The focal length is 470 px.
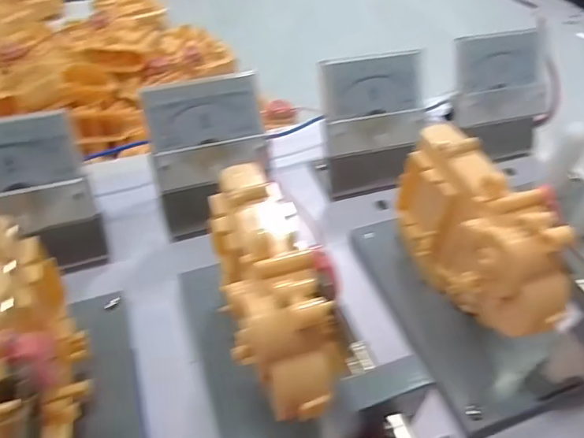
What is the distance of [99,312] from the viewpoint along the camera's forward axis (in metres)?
0.23

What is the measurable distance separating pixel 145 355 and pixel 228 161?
109 millimetres

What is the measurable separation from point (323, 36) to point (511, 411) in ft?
1.72

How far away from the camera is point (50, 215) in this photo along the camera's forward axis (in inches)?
9.24

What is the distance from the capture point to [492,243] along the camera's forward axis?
18.3cm

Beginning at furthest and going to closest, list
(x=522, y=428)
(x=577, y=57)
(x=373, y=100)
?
(x=577, y=57)
(x=373, y=100)
(x=522, y=428)

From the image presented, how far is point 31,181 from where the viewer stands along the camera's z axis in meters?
0.23

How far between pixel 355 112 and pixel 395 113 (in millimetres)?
27

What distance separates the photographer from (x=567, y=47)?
0.60m

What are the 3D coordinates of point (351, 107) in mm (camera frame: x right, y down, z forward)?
(35, -65, 277)

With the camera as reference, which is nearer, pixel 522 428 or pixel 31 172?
pixel 522 428

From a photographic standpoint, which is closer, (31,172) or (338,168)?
(31,172)

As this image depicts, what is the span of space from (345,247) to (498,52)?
163mm

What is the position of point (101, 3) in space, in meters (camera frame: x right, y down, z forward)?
(-0.234, -0.265, 0.581)

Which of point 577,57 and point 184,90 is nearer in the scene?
point 184,90

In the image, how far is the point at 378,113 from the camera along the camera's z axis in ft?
0.94

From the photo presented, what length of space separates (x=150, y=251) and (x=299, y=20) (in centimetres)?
46.2

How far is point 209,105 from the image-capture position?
10.10 inches

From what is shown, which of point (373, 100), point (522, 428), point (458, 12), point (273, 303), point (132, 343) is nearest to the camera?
point (273, 303)

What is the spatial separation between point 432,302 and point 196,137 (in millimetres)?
152

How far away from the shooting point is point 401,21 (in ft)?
2.13

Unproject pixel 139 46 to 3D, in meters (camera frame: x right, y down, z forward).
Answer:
(-0.144, -0.162, 0.444)

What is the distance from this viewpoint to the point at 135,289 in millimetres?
246
